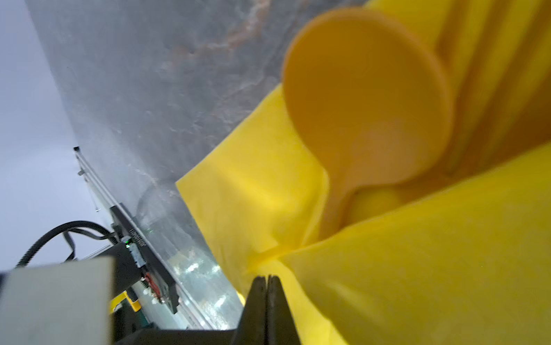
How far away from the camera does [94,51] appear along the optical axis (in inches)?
7.82

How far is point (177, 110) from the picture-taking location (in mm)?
138

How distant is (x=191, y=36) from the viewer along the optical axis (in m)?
0.10

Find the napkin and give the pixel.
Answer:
[451,262]

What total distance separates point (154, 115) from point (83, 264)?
12.6 cm

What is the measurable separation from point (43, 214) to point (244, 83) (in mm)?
700

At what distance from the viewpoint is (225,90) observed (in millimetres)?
103

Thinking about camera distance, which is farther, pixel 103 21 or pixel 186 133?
pixel 103 21

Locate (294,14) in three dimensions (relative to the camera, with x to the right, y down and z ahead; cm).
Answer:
(0.6, -4.6, 7.0)

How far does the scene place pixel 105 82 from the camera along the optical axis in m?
0.21

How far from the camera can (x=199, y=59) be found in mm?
106

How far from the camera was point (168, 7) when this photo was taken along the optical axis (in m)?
0.11

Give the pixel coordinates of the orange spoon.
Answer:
(365, 100)

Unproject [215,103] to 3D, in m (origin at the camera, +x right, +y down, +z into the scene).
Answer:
(-0.029, -0.032, 0.111)

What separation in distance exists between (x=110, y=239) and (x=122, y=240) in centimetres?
6.7

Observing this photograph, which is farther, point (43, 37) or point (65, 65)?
point (43, 37)

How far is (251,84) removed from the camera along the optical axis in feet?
0.30

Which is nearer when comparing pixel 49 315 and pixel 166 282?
pixel 49 315

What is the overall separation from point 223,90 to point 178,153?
0.07 meters
